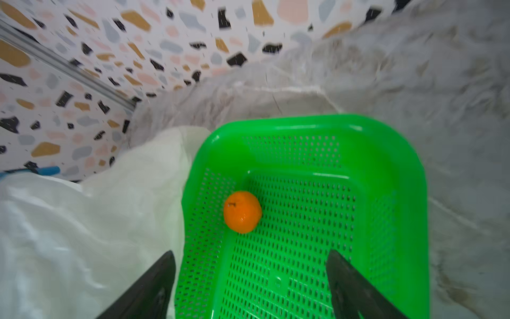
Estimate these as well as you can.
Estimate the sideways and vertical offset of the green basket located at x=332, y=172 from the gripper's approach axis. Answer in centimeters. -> 11.9 centimeters right, then 4.4 centimeters down.
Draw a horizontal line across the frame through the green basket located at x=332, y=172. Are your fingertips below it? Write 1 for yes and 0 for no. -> 1.
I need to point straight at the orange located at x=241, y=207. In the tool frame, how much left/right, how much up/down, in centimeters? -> 1.1 centimeters left, then 9.1 centimeters down.
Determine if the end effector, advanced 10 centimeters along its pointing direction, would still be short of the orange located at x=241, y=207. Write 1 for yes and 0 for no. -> 1
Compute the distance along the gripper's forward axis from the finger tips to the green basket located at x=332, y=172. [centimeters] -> Approximately 15.7 centimeters.
